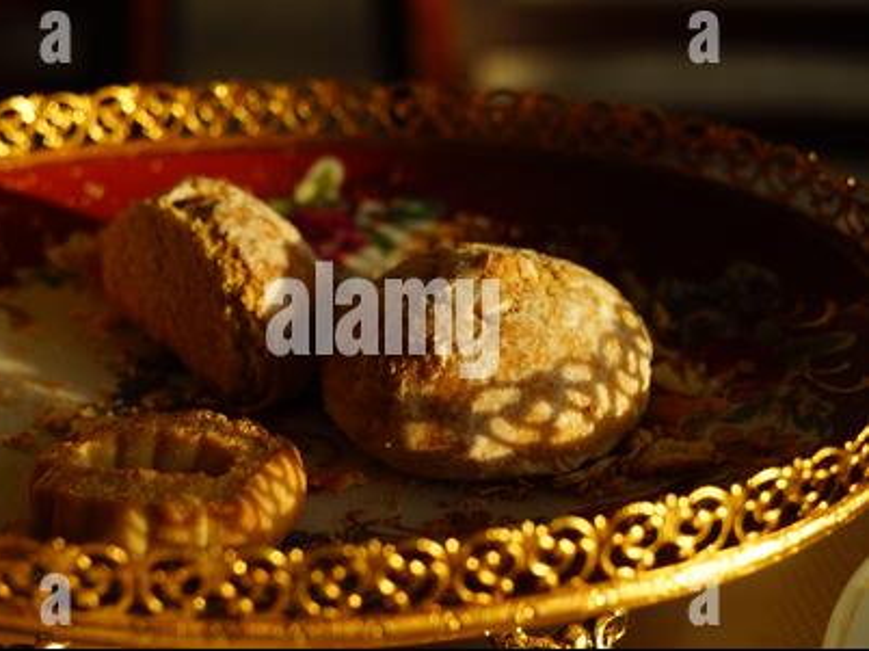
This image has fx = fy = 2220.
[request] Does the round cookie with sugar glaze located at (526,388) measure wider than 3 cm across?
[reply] yes
